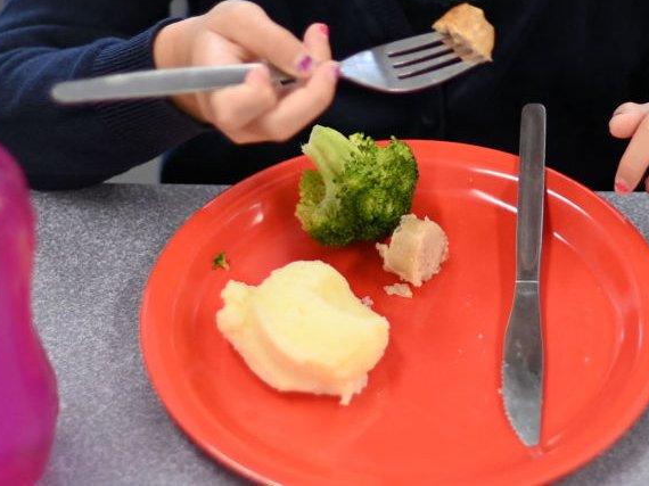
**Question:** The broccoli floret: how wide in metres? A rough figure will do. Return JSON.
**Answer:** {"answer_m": 0.06}

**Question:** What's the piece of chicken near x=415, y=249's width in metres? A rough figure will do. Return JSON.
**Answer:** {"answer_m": 0.03}

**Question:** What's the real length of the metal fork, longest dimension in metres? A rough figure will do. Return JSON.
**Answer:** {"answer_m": 0.19}

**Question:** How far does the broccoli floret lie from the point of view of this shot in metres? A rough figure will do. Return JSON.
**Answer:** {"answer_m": 0.69}

